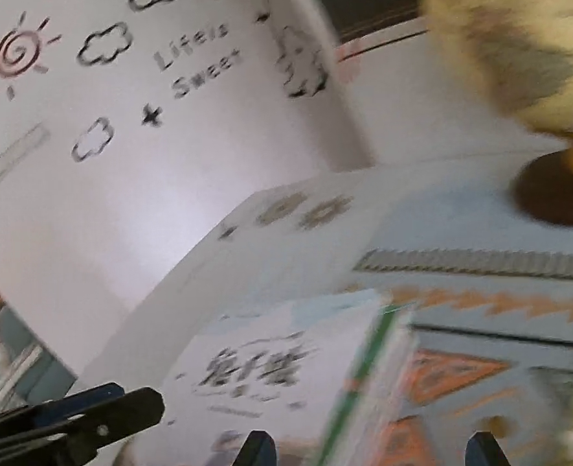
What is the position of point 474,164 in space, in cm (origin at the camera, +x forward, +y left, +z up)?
(43.7, -21.7, 9.1)

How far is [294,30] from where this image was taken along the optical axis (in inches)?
81.10

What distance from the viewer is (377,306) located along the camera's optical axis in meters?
0.24

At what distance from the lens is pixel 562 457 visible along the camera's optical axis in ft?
0.42

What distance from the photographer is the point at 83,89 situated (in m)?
1.34

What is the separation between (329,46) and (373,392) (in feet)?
1.55

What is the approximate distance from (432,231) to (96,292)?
1333mm

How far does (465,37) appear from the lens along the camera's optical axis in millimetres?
232

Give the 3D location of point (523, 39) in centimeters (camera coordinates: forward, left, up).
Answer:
(19.7, -13.3, 13.2)

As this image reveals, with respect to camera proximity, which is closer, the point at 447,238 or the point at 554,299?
the point at 554,299

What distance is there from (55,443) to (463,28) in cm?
31.0

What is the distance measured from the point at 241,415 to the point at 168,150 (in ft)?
4.96

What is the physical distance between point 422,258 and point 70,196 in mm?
1358

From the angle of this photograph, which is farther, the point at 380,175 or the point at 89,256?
the point at 89,256

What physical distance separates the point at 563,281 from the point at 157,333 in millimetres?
465

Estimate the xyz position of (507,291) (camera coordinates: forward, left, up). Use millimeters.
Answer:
(245, -152, -35)

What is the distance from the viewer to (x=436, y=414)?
19.4 centimetres

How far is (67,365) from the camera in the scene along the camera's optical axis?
1271 millimetres

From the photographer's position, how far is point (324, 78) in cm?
219.6

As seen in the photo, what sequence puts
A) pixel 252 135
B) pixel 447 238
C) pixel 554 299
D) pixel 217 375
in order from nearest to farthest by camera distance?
pixel 554 299, pixel 217 375, pixel 447 238, pixel 252 135

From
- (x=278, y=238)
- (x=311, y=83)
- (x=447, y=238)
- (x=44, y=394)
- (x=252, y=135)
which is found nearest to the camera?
(x=447, y=238)

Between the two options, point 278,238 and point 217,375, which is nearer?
point 217,375

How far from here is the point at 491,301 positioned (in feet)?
0.80
